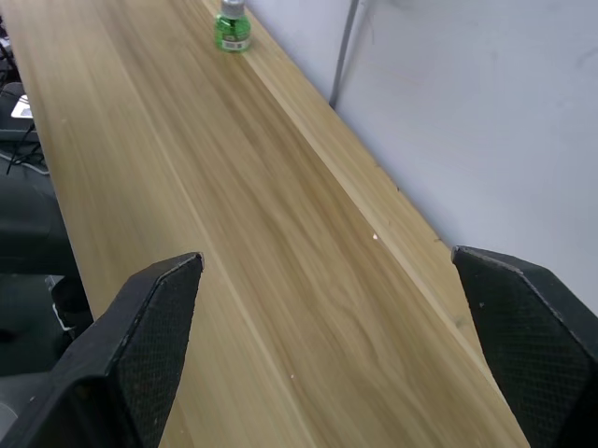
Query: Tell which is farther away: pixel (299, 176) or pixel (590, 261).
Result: pixel (299, 176)
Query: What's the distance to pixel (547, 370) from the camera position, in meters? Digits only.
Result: 0.067
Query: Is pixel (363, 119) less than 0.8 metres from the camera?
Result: Yes.
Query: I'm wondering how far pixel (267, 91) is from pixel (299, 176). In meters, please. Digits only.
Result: 0.127
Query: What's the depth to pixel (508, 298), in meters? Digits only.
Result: 0.079
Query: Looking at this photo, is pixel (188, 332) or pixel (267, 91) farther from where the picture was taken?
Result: pixel (267, 91)
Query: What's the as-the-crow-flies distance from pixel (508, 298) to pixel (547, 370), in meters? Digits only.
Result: 0.016
